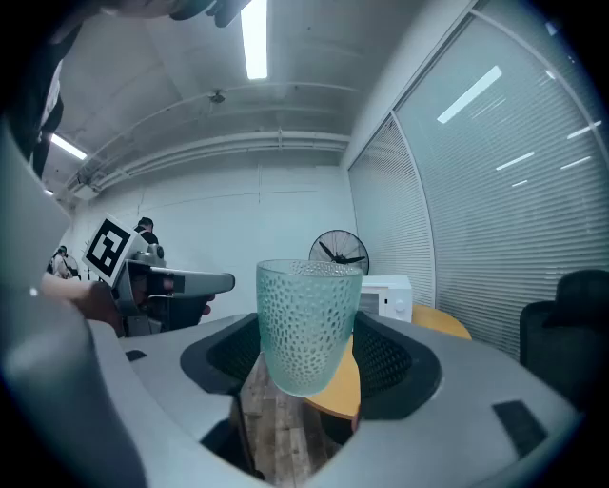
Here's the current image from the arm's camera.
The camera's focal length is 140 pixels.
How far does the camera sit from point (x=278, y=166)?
Approximately 2132 mm.
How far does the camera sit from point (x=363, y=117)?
Approximately 1347 mm.
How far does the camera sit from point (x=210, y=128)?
Approximately 1772 mm.
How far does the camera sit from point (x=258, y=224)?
Approximately 1998 mm.
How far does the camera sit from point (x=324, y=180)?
Approximately 2182 mm.
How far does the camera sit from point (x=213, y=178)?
Approximately 1983 mm.
